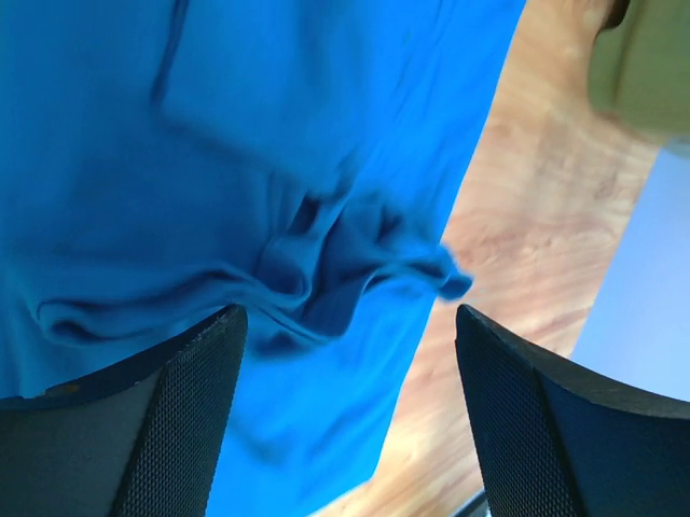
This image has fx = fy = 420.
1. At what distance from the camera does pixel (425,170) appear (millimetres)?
~220 mm.
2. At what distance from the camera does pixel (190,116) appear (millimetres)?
~127 mm.
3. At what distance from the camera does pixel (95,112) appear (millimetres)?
~109 mm.
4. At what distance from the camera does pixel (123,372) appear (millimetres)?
~88 mm.
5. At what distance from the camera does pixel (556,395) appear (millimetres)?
~77 mm.
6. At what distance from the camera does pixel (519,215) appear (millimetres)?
~336 mm.
